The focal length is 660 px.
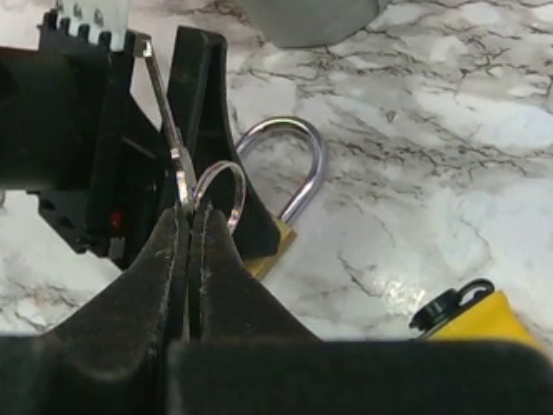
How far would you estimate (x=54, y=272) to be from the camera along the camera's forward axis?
391 millimetres

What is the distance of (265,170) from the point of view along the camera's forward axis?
1.182 feet

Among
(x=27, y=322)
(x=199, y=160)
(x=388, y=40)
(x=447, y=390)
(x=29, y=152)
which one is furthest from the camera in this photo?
(x=27, y=322)

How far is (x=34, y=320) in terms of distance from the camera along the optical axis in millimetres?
384

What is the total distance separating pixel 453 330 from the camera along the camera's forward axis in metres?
0.268

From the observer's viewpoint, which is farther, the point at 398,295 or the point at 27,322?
the point at 27,322

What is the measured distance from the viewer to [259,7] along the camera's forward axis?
34.9cm

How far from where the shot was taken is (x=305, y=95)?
36.8 centimetres

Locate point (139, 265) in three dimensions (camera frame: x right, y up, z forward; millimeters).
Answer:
(-23, -9, 108)

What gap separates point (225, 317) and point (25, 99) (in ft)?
0.558

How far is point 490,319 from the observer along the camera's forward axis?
268 millimetres

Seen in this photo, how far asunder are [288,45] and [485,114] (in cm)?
12.0

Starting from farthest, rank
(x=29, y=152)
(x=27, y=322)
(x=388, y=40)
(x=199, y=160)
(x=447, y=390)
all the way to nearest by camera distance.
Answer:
(x=27, y=322) → (x=388, y=40) → (x=199, y=160) → (x=29, y=152) → (x=447, y=390)

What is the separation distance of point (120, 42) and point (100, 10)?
0.016 m

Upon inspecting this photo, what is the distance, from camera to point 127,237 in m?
0.255

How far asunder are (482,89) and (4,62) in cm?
22.6

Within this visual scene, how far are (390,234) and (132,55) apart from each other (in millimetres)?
154

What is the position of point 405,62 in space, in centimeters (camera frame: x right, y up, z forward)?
(6.9, 7.8, 35.1)

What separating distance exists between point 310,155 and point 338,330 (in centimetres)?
9.4

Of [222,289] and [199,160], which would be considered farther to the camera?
[199,160]

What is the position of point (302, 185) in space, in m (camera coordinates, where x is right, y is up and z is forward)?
(0.013, 0.012, 0.349)

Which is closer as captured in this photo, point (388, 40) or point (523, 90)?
point (523, 90)

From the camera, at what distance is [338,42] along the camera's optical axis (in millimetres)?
370
